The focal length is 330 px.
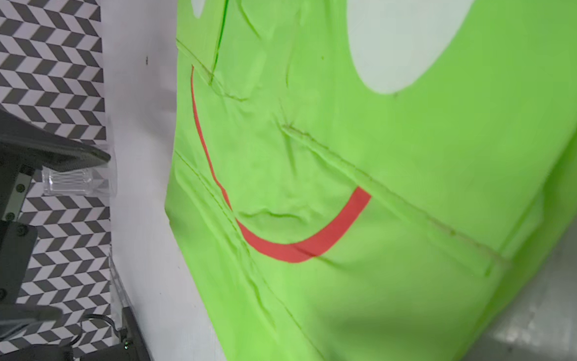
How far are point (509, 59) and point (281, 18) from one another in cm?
8.1

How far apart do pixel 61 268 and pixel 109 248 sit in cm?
8.8

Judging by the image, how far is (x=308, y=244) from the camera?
4.31 inches

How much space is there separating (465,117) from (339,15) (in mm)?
47

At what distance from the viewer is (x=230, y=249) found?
0.165m

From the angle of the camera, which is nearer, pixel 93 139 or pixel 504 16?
pixel 504 16

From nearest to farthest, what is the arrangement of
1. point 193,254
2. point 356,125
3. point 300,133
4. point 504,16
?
point 504,16 < point 356,125 < point 300,133 < point 193,254

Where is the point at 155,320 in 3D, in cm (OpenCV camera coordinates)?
(-14.1, 13.9, 36.2)

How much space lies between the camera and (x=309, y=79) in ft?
0.346

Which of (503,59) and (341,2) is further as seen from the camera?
(341,2)

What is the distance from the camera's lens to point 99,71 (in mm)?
629

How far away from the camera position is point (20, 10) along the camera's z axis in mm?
558

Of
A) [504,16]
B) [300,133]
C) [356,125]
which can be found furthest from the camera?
[300,133]

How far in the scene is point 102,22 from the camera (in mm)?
574

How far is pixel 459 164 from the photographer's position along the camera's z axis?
0.068m

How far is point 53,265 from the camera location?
67.8 centimetres

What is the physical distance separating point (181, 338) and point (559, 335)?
275 millimetres

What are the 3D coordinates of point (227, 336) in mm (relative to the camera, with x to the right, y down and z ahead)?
(-31, 76, 176)

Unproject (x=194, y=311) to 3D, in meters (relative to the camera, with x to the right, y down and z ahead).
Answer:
(-0.068, 0.089, 0.247)

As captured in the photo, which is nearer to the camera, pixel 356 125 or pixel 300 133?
pixel 356 125

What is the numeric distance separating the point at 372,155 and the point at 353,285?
0.035 meters

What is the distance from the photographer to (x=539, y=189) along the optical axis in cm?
5.7

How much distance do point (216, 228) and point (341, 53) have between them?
0.378 ft
